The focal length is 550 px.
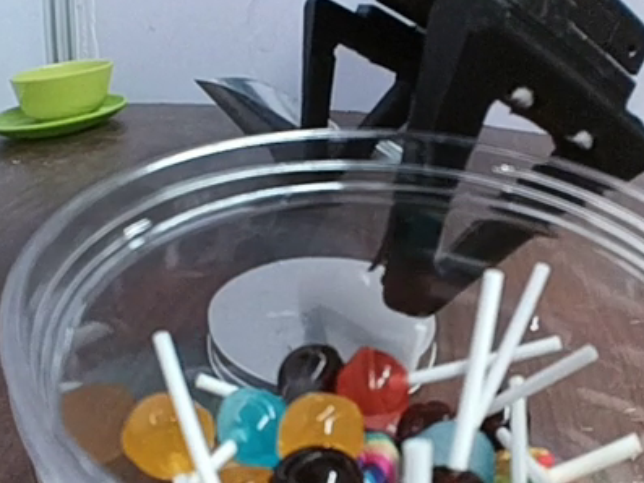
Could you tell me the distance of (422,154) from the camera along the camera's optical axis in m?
0.120

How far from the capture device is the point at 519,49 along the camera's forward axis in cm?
9.6

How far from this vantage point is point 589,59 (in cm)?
10.1

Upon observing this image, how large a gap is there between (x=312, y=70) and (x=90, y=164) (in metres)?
0.262

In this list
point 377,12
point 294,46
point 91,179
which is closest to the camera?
point 377,12

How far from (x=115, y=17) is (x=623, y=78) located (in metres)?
0.689

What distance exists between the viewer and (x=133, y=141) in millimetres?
452

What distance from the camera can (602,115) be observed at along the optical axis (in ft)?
0.350

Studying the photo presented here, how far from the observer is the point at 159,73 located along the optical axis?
2.184 ft

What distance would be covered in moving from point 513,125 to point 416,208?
48.7 centimetres

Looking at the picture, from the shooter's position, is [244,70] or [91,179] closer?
[91,179]

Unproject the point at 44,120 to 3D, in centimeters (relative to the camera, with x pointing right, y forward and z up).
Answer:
(-28.2, 50.0, 12.5)

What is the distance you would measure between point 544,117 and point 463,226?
33mm

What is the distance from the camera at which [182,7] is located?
624mm

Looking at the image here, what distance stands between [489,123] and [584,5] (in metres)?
0.491

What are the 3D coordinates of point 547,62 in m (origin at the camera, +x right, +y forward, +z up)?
(0.044, 0.098, 0.036)

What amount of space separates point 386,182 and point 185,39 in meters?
0.595

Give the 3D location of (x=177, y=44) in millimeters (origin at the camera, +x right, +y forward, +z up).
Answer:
(-183, 646, 249)

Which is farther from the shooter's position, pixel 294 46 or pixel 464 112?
pixel 294 46

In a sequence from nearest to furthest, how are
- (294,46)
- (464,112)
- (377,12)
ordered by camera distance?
(464,112), (377,12), (294,46)

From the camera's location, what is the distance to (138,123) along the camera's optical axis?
0.514 meters

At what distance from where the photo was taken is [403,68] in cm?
21.6

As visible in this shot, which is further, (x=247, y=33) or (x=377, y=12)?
(x=247, y=33)
